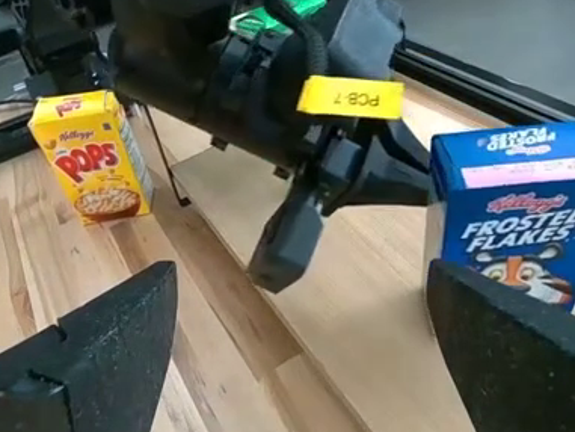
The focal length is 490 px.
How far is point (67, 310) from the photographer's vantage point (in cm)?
41.6

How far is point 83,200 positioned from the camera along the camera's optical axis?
0.474 metres

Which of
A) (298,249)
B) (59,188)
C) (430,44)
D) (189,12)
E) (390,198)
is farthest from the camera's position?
(430,44)

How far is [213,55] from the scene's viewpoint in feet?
0.799

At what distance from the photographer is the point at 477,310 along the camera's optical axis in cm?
8.8

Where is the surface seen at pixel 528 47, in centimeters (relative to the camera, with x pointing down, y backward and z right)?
(-87.9, -257.7, 125.6)

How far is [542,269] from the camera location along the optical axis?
252 millimetres

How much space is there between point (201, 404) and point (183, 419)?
15 millimetres

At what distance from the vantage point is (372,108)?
205 millimetres

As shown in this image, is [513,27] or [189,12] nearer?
[189,12]

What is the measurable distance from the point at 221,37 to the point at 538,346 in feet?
0.699

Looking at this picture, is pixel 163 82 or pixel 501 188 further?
pixel 163 82

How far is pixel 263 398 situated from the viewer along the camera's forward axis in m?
0.338

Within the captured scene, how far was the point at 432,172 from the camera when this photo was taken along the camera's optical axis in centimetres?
25.4

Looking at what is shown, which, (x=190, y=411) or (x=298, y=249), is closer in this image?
(x=298, y=249)

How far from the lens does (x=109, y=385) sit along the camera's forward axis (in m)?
0.070

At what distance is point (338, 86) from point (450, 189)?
2.67 inches

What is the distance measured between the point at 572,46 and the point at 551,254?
277.7 cm

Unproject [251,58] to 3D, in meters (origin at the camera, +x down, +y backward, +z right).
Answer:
(-0.080, -0.247, -0.019)

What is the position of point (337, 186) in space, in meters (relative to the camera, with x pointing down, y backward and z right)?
(-0.015, -0.256, 0.025)

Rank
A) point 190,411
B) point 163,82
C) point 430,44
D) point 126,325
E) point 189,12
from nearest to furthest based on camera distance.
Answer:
point 126,325
point 189,12
point 163,82
point 190,411
point 430,44

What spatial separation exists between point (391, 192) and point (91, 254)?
311mm
